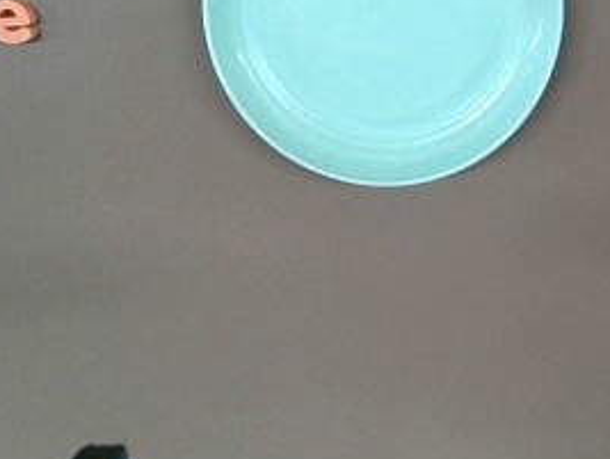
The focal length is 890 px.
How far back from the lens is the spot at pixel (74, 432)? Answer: about 25 in
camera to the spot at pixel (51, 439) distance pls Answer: about 25 in
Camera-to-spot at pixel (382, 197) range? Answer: about 21 in
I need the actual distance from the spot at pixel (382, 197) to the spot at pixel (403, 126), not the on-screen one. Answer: about 2 in
